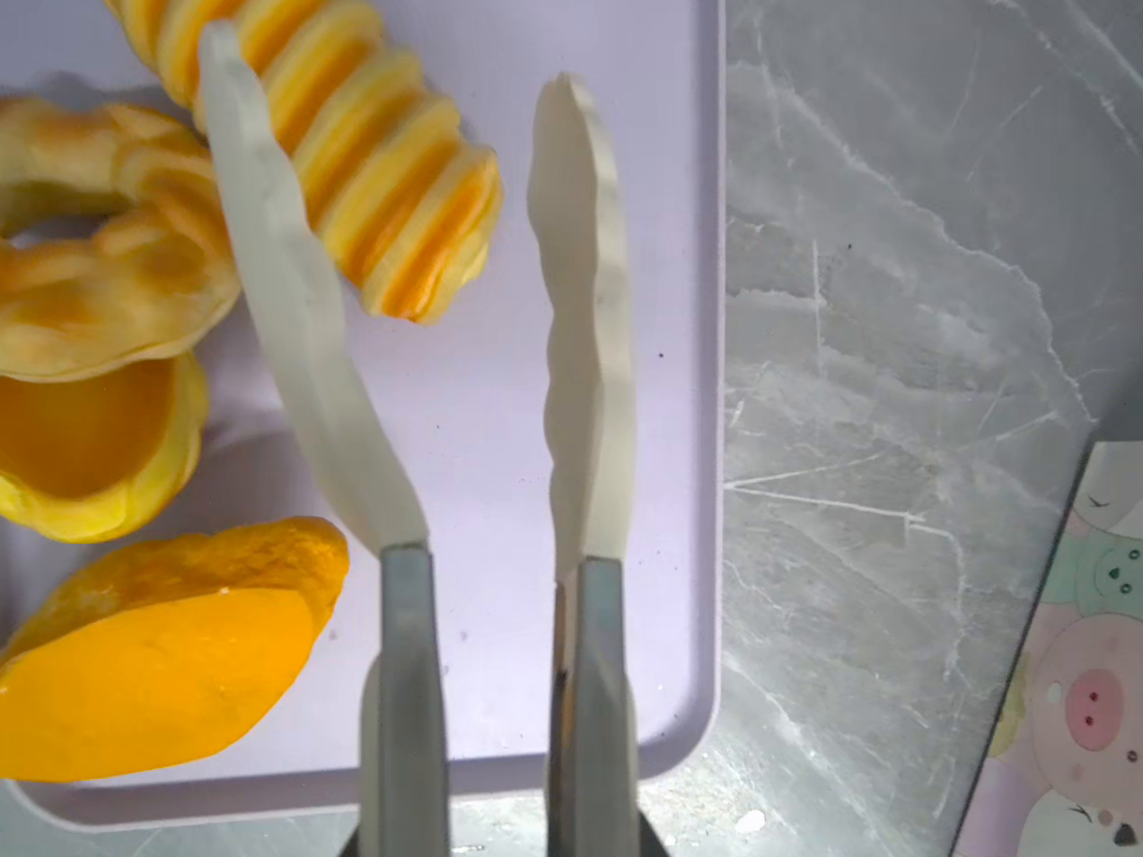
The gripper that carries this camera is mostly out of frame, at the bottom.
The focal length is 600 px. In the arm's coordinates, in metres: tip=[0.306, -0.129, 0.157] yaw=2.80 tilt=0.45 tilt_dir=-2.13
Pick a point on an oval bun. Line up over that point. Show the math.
Oval bun: pixel (155, 662)
Where the gripper would land: (500, 847)
Error right in the image ~ -0.091 m
Error up in the image ~ 0.005 m
Image right, in the arm's axes = (cos(yaw), sin(yaw)) = (cos(2.80), sin(2.80)) = (-0.942, 0.335)
Image up, in the arm's axes = (-sin(yaw), cos(yaw)) = (-0.335, -0.942)
Move = error right * image right + error up * image up = -0.091 * (-0.942, 0.335) + 0.005 * (-0.335, -0.942) = (0.084, -0.035) m
Target = tip + move = (0.306, -0.129) + (0.084, -0.035) = (0.390, -0.164) m
Distance to move = sqrt(0.084**2 + (-0.035)**2) = 0.091 m
Lined up before the move (within 0.02 m)? 0.091 >= 0.02, so no
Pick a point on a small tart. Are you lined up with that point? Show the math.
Small tart: pixel (70, 450)
Where the gripper would land: (500, 847)
Error right in the image ~ -0.107 m
Error up in the image ~ 0.063 m
Image right, in the arm's axes = (cos(yaw), sin(yaw)) = (cos(2.80), sin(2.80)) = (-0.942, 0.335)
Image up, in the arm's axes = (-sin(yaw), cos(yaw)) = (-0.335, -0.942)
Move = error right * image right + error up * image up = -0.107 * (-0.942, 0.335) + 0.063 * (-0.335, -0.942) = (0.080, -0.095) m
Target = tip + move = (0.306, -0.129) + (0.080, -0.095) = (0.386, -0.224) m
Distance to move = sqrt(0.080**2 + (-0.095)**2) = 0.124 m
Lined up (within 0.02 m)? 0.124 >= 0.02, so no
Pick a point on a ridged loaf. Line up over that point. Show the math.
Ridged loaf: pixel (350, 131)
Where the gripper would land: (500, 847)
Error right in the image ~ -0.034 m
Error up in the image ~ 0.152 m
Image right, in the arm's axes = (cos(yaw), sin(yaw)) = (cos(2.80), sin(2.80)) = (-0.942, 0.335)
Image up, in the arm's axes = (-sin(yaw), cos(yaw)) = (-0.335, -0.942)
Move = error right * image right + error up * image up = -0.034 * (-0.942, 0.335) + 0.152 * (-0.335, -0.942) = (-0.019, -0.155) m
Target = tip + move = (0.306, -0.129) + (-0.019, -0.155) = (0.287, -0.284) m
Distance to move = sqrt((-0.019)**2 + (-0.155)**2) = 0.156 m
Lined up before the move (within 0.02 m)? 0.156 >= 0.02, so no
